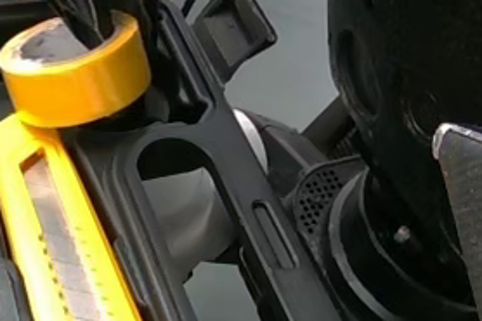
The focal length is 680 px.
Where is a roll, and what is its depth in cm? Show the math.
Pixel: (73, 68)
Endpoints: (7, 88), (145, 51)
Size in the image = √((145 − 7)² + (88 − 51)²) = 143 px
Physical size ≈ 4.5 cm
Depth = focal length × physical size ÷ size in the image = 680 × 4.5 ÷ 143 = 21.4 cm
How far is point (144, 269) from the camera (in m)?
0.200
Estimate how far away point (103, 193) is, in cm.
22.1
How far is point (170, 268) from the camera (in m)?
0.196
